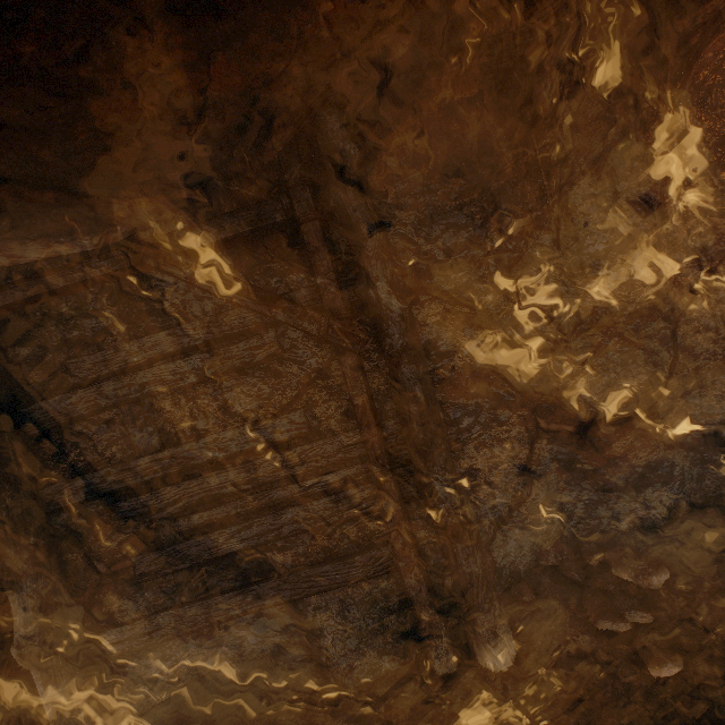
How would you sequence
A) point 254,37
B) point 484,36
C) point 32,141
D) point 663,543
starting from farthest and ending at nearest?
point 663,543
point 484,36
point 32,141
point 254,37

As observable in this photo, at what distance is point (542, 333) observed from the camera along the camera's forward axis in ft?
11.0

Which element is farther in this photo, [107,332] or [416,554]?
[107,332]

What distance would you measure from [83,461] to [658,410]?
18.6 feet

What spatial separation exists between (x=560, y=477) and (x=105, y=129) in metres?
4.99

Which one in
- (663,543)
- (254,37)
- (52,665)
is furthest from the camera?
(663,543)

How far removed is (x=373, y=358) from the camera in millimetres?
3584

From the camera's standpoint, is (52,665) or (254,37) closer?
(254,37)

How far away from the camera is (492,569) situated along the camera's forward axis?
2934mm

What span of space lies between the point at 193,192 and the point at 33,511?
3050 mm

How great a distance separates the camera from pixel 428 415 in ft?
9.23

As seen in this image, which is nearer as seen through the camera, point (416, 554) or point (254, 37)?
point (254, 37)

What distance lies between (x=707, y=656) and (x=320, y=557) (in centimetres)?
289

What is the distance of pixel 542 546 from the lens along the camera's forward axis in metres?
3.82

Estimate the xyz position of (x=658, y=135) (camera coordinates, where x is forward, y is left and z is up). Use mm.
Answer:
(3080, -2517, 1930)

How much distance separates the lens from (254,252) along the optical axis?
3.42 metres

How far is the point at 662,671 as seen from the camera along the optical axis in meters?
2.45

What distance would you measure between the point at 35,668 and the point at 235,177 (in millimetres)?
4276

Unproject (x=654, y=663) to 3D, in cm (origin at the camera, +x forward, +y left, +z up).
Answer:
(248, -199, -205)

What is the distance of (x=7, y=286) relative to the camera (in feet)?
9.58

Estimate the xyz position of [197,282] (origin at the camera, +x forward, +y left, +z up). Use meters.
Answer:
(2.75, 1.25, 0.60)

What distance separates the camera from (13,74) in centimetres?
179

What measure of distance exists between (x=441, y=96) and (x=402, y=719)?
4.68 m
